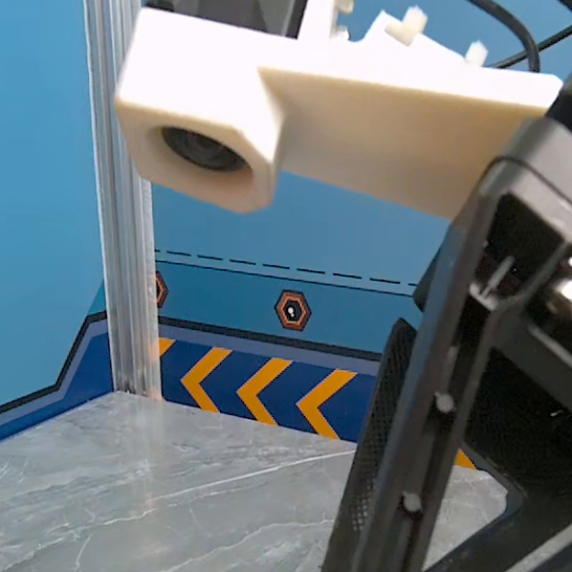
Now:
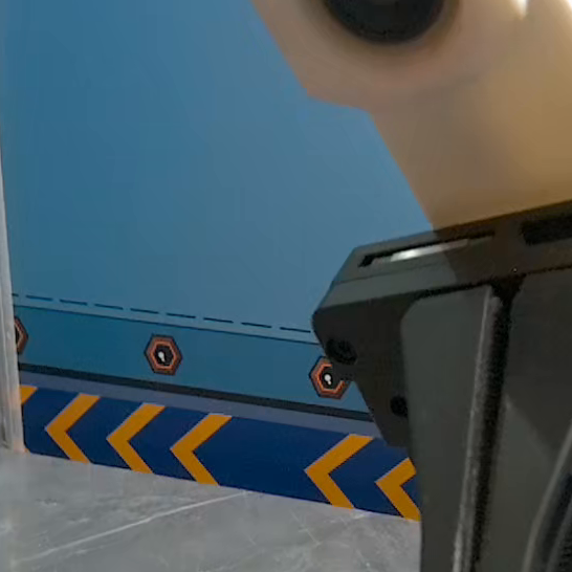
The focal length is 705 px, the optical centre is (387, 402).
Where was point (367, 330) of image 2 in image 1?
moved
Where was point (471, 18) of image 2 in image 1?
moved
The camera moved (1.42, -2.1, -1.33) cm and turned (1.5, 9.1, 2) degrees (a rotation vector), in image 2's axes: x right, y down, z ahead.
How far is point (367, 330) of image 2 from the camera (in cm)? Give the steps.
Same point in image 1: it moved, so can't triangulate
Depth by eye: about 15.7 cm
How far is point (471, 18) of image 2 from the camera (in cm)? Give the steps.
Same point in image 1: it moved, so can't triangulate
Depth by eye: about 9.3 cm
